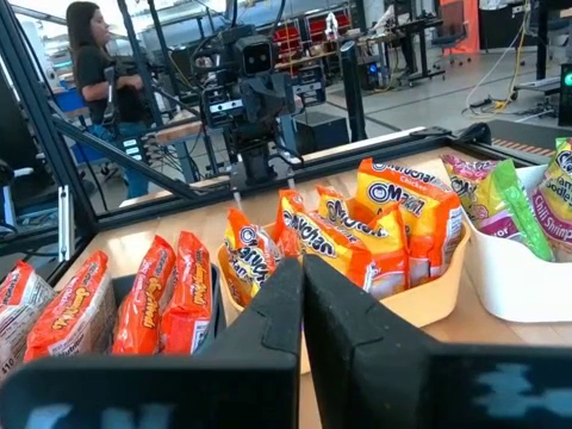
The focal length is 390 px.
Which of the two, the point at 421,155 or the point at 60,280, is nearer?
the point at 60,280

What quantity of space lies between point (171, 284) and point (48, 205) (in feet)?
8.161

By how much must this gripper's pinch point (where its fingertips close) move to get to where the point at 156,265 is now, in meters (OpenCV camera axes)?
(-0.116, 0.026, 0.225)

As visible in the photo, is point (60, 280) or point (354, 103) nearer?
point (60, 280)

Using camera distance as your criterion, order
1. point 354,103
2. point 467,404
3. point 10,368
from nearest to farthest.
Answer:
1. point 467,404
2. point 10,368
3. point 354,103

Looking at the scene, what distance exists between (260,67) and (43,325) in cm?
45.2

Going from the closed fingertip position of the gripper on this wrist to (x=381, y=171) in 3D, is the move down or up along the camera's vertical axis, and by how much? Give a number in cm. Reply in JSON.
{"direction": "up", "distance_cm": 6.1}

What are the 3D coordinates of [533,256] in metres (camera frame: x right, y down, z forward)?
(0.181, 0.031, 0.299)

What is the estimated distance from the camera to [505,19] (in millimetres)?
4609

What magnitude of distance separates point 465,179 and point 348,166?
0.416m

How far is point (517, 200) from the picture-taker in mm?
311

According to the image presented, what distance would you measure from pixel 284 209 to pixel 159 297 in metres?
0.139

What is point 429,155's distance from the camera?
0.755m

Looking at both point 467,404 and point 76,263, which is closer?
point 467,404

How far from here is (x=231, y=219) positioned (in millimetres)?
360

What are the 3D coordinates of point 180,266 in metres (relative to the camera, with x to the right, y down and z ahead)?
(-0.086, 0.042, 0.311)

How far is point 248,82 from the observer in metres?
0.550

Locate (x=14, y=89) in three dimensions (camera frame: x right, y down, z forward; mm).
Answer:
(-465, -214, 630)

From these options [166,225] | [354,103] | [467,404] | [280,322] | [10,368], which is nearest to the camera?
[467,404]

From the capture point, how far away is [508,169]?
0.307 meters

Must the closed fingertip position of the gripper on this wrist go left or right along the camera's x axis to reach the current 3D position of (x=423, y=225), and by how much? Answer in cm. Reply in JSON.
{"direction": "right", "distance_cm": 11.2}

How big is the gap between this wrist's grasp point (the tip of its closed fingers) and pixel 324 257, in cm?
21.4

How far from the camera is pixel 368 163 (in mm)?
396

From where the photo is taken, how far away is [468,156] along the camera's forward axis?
704mm

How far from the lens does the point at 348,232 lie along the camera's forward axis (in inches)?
13.06

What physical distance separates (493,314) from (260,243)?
0.668 ft

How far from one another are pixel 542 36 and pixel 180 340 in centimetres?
528.4
